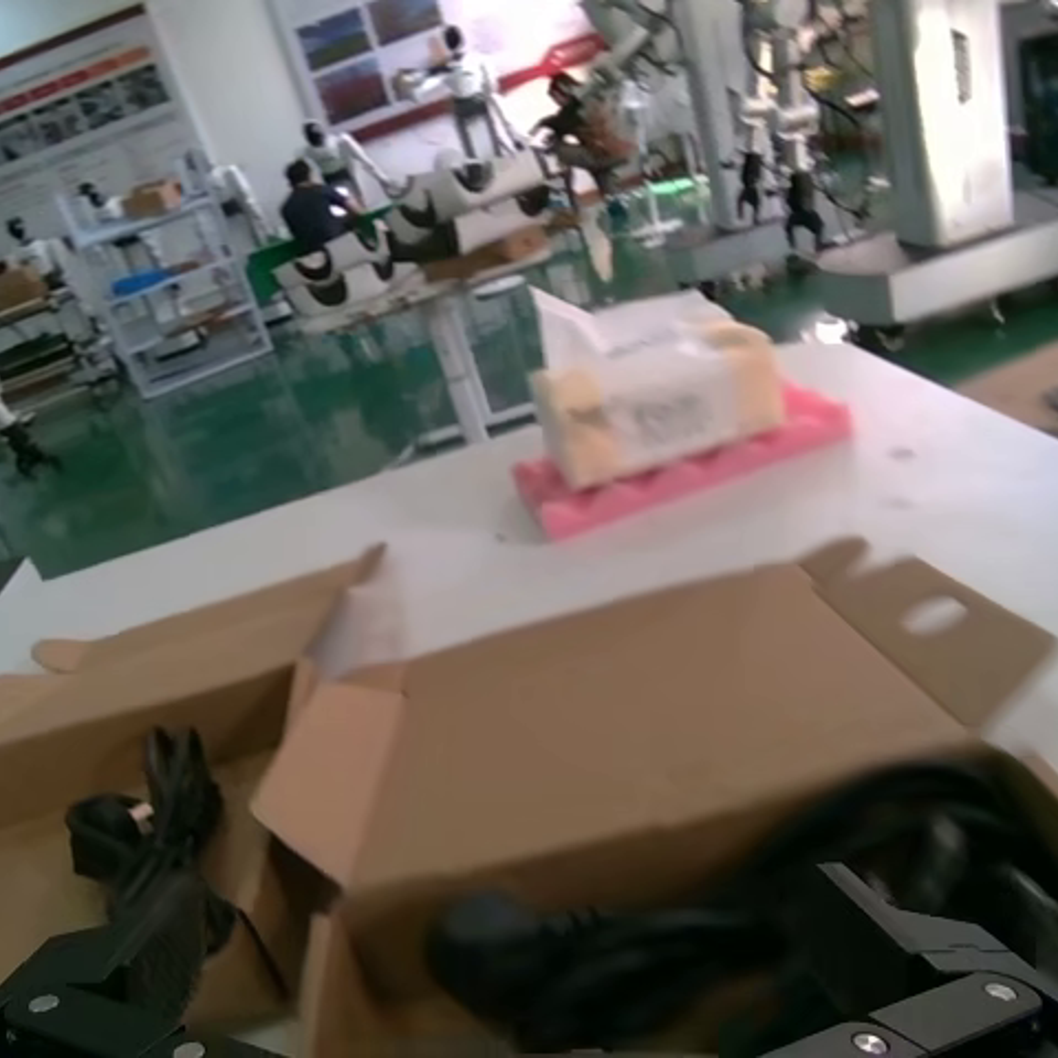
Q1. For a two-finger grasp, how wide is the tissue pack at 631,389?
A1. 17.0 cm

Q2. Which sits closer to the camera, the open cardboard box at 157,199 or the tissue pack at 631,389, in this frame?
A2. The tissue pack

